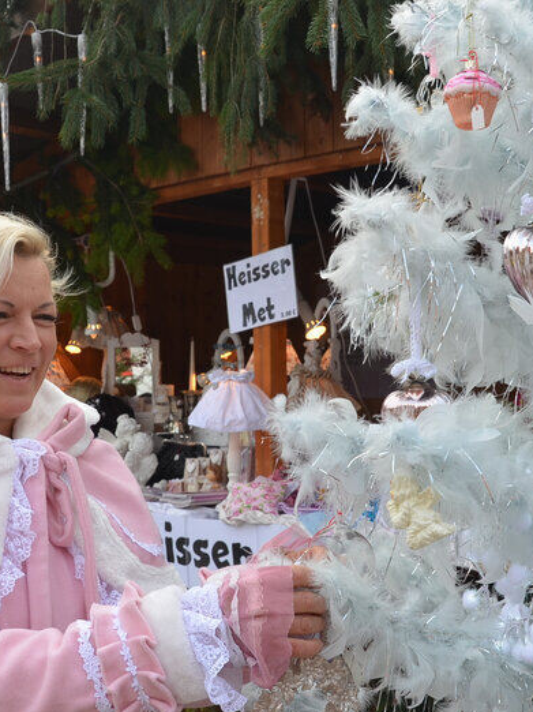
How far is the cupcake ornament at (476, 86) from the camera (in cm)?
128.6
